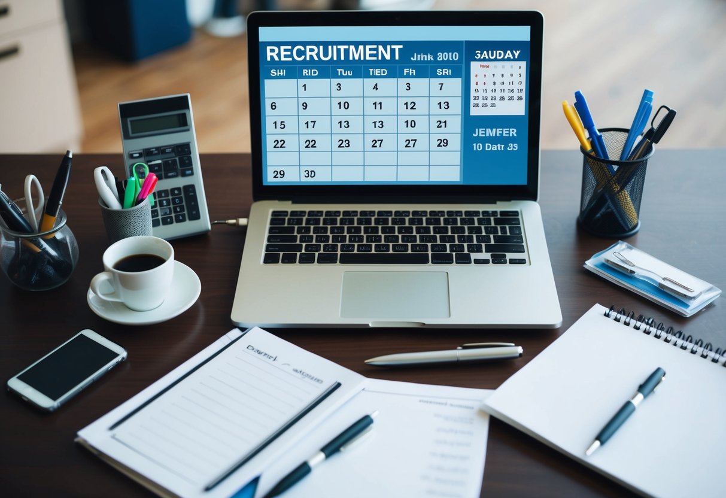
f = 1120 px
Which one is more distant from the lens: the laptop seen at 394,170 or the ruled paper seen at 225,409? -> the laptop
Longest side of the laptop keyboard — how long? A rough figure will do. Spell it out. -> twenty-seven centimetres
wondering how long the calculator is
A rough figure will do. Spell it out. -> fifteen centimetres
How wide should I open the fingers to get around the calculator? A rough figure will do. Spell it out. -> eight centimetres
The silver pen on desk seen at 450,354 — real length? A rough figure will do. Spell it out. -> fifteen centimetres
